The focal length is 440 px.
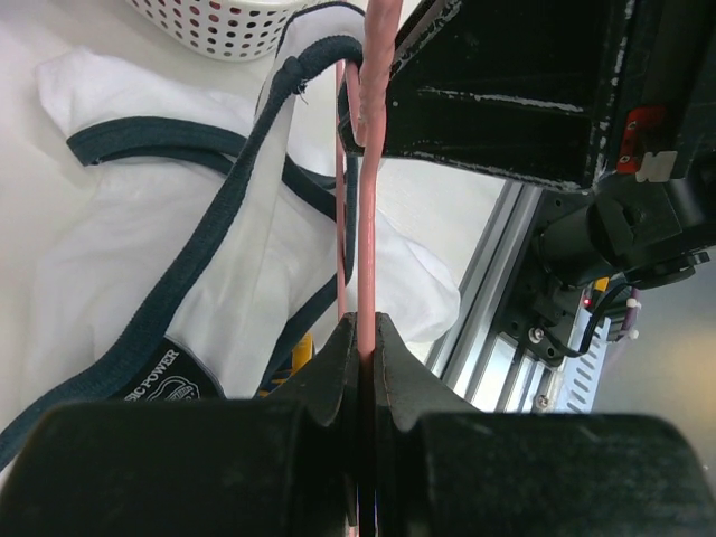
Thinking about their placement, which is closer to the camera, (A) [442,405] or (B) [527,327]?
(A) [442,405]

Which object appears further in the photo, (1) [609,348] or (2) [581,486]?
(1) [609,348]

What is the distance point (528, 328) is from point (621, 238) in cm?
10.5

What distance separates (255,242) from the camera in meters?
0.181

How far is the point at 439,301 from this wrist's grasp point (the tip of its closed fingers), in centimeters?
16.0

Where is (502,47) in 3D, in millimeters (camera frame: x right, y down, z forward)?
(34, -54, 106)

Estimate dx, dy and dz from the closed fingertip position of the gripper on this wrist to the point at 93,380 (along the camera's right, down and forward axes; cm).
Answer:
(-10.4, 2.3, 1.5)

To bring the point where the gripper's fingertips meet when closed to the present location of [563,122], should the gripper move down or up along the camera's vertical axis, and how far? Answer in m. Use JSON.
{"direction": "up", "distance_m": 0.056}

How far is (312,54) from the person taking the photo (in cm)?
14.0

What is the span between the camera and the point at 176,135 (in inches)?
10.15

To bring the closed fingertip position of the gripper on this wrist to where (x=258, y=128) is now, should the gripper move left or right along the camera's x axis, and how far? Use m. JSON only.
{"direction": "left", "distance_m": 0.037}

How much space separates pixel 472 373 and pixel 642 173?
25.5 cm

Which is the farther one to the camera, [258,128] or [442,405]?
[258,128]

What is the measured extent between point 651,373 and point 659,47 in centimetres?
41.4

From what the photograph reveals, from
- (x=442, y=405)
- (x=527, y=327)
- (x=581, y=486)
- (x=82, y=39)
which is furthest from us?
(x=527, y=327)

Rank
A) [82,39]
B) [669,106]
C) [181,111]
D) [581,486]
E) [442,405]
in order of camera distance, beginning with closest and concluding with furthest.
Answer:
[581,486] < [442,405] < [669,106] < [181,111] < [82,39]

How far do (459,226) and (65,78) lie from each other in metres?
0.290

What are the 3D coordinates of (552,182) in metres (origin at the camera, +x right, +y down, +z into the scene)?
(0.052, -0.024, 0.120)

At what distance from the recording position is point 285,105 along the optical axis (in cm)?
15.3

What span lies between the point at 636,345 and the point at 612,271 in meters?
0.128

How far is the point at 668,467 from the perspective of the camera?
1.20 inches

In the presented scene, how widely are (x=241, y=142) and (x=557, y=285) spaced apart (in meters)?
0.283

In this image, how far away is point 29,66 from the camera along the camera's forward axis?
27.3 cm

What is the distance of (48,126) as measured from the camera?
0.268 m

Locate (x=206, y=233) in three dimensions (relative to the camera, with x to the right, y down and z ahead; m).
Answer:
(-0.059, -0.014, 0.165)

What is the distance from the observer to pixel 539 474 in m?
0.030

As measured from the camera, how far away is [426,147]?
0.445 ft
